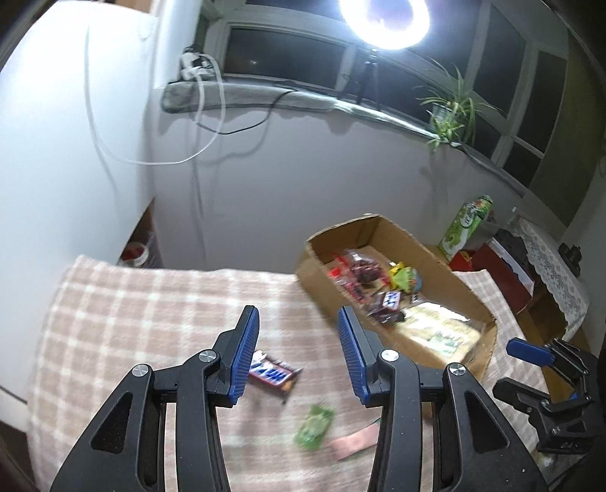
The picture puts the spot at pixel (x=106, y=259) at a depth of 13.5 inches.
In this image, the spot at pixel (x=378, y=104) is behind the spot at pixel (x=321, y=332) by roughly 10.9 inches.
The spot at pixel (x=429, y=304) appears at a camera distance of 9.6 inches.
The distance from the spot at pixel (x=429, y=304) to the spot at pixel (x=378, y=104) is 21.9 inches.
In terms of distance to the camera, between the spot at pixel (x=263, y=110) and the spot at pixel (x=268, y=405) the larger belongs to the spot at pixel (x=263, y=110).
